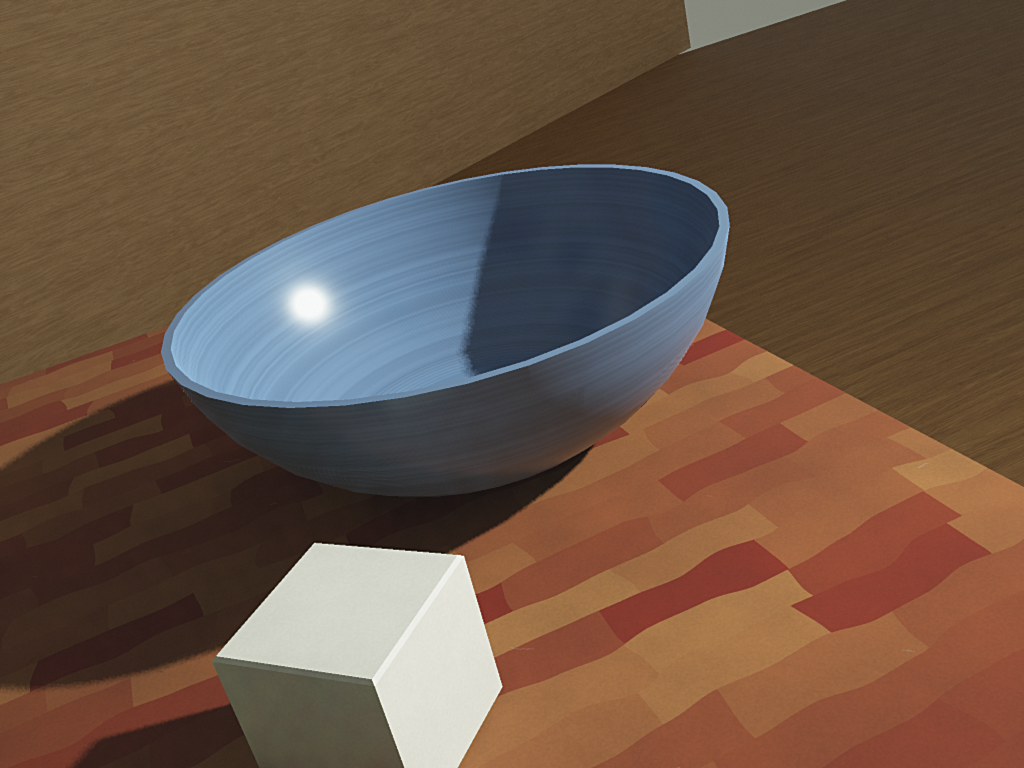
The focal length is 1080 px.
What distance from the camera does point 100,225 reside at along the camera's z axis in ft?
10.246

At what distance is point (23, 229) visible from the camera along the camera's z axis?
2.959 metres

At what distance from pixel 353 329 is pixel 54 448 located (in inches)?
5.27

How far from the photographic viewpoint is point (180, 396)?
454 mm

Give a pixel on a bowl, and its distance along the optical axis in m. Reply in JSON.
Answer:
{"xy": [455, 320], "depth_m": 0.422}

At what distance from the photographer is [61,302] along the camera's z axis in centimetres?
306.9

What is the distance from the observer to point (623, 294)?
0.392 meters

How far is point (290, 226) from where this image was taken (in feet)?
11.895

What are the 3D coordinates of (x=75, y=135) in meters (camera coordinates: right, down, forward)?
(-1.223, -0.696, 3.030)

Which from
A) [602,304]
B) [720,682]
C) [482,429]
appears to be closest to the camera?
[720,682]

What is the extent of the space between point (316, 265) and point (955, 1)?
5215 mm

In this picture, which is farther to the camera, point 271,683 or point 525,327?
point 525,327

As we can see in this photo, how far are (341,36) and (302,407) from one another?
3.637 metres

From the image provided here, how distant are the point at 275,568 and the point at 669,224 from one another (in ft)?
0.577

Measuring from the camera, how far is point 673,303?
0.286m

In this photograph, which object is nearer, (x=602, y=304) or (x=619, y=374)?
(x=619, y=374)

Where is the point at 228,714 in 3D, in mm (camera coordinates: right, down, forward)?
(-71, 82, 269)

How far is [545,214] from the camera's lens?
0.419 meters
